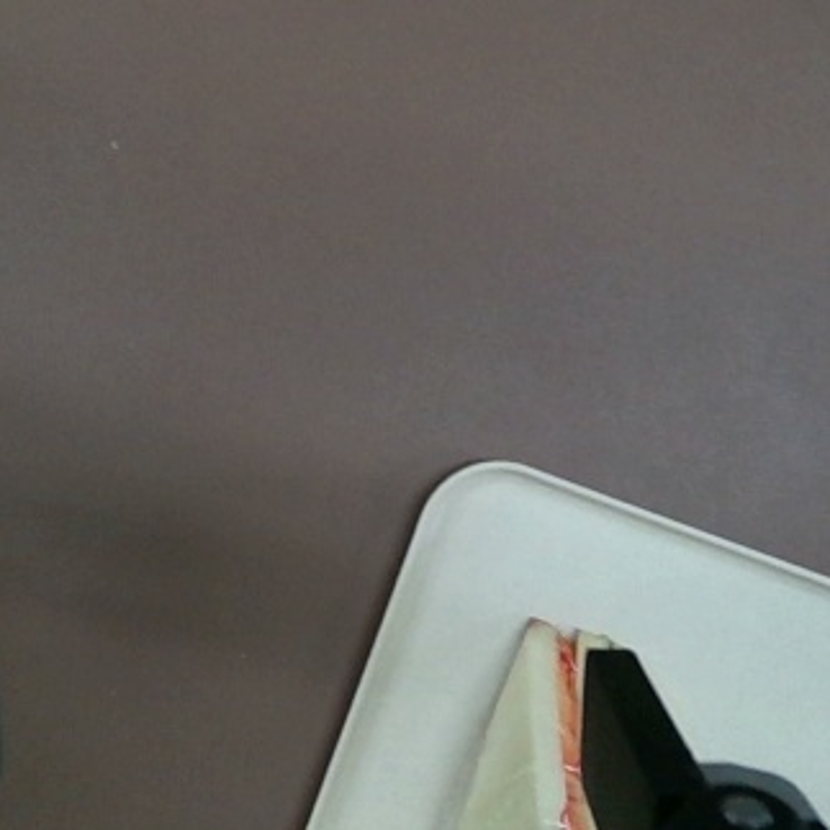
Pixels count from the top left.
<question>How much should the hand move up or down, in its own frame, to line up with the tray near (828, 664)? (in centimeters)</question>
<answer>down 11.8</answer>
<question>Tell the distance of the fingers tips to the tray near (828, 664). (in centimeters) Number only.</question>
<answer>32.2</answer>
